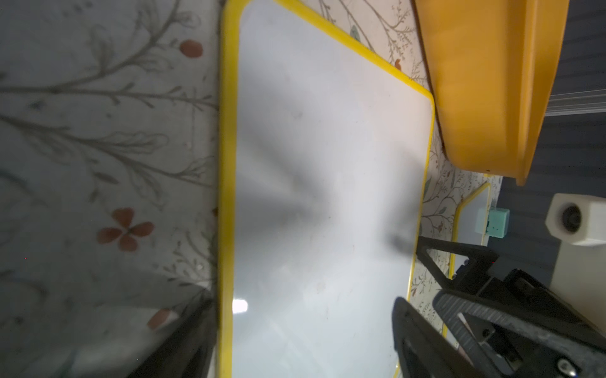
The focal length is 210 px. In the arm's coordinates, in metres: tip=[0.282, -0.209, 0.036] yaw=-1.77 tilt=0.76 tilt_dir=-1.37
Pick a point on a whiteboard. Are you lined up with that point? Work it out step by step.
Whiteboard: pixel (331, 120)
Where the gripper would land, going straight down: (270, 281)
Offset right in the picture ~ 0.045 m
Offset up in the picture ~ 0.081 m
Picture right, in the arm's axes = (cos(yaw), sin(yaw)) = (cos(-1.77), sin(-1.77)) = (-0.198, -0.980)
Picture up, in the arm's axes = (-sin(yaw), cos(yaw)) = (0.980, -0.198)
Move = offset right * picture right + offset up * picture up = 0.045 * (-0.198, -0.980) + 0.081 * (0.980, -0.198) = (0.070, -0.060) m
New position = tip + move = (0.282, -0.209) + (0.070, -0.060) = (0.352, -0.269) m
Length of the move = sqrt(0.070**2 + (-0.060)**2) = 0.092 m
Lined up (within 0.02 m)? 0.092 >= 0.02, so no
